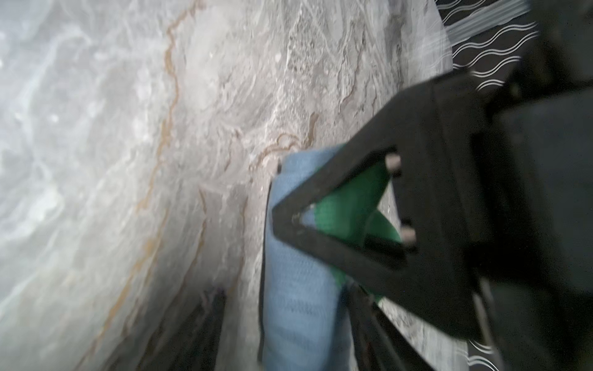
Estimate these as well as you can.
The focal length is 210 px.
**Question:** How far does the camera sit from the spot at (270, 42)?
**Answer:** Somewhere near 131 mm.

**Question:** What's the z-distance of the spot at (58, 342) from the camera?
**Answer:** That's 64 mm.

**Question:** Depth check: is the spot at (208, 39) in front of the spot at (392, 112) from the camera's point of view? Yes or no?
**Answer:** no

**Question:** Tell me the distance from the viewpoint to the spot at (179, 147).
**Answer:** Approximately 92 mm.

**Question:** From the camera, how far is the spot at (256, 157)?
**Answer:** Somewhere near 118 mm.

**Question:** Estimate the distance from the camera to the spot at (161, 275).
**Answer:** Close to 84 mm.

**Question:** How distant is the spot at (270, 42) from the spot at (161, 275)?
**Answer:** They're about 133 mm apart.

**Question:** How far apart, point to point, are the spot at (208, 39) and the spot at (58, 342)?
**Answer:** Best guess: 124 mm.

